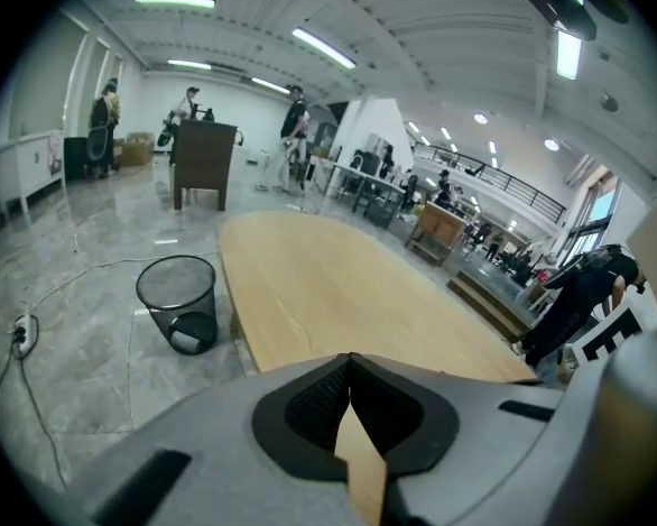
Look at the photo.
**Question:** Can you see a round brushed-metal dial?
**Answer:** No.

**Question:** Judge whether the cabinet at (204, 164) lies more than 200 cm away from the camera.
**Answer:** No.

